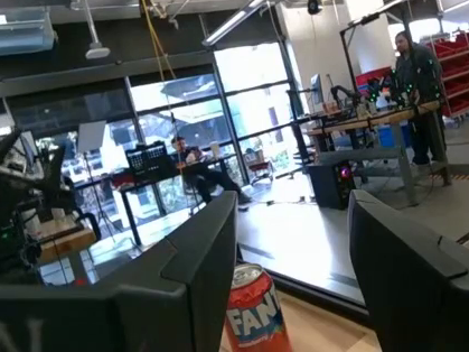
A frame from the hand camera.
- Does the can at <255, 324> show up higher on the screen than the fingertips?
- No.
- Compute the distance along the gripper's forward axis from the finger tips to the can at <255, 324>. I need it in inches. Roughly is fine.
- Around 7 inches forward.
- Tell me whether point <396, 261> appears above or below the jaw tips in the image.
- In the image, point <396, 261> is below the jaw tips.
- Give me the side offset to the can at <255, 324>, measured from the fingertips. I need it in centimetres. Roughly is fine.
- Close to 2 centimetres left.
